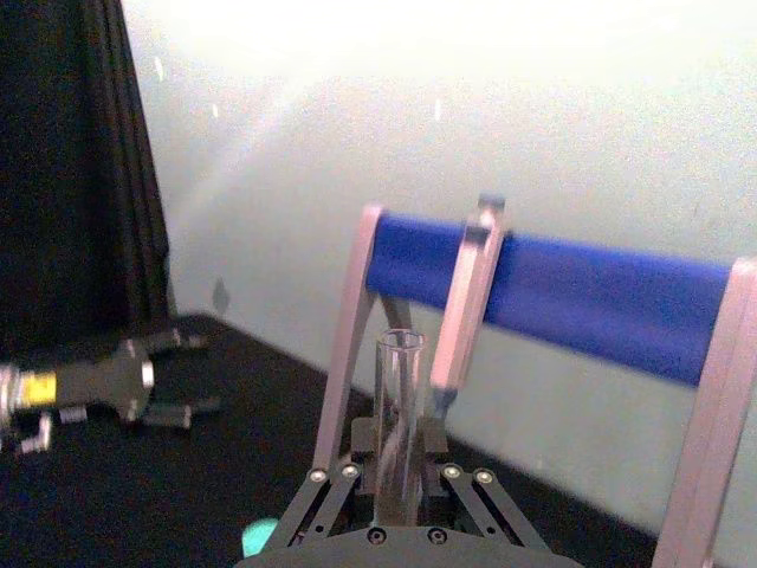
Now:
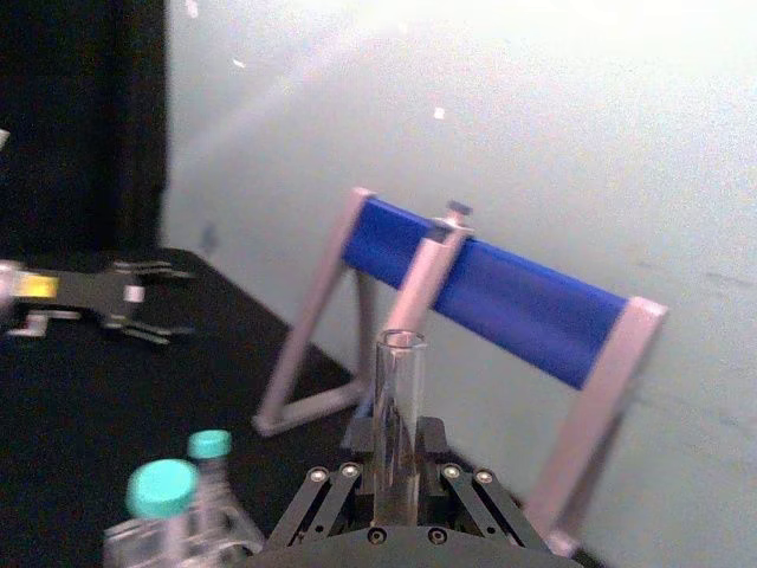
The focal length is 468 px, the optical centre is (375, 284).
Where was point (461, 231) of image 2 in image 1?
[498, 226]
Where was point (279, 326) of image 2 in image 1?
[315, 375]
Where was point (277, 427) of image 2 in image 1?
hidden
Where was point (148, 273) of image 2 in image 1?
[159, 348]
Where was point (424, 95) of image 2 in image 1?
[417, 94]
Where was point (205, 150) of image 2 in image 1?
[200, 206]
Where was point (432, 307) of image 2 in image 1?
[483, 320]
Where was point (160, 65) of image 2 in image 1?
[140, 131]
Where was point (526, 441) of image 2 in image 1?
[617, 450]
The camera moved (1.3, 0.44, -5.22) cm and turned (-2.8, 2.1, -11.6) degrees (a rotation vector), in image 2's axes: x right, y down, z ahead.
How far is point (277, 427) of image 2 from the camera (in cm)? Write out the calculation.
Same point in image 1: hidden, so can't triangulate
Depth ≈ 51.0 cm
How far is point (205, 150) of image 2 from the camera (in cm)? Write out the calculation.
Same point in image 1: (200, 206)
Lens distortion: small
Corrected for the turn = (200, 206) rotated by (2.8, -2.1, 11.6) degrees = (200, 145)
Disparity in x = 200 − 205 = -5 px, too small to triangulate
Depth ≈ 89.5 cm
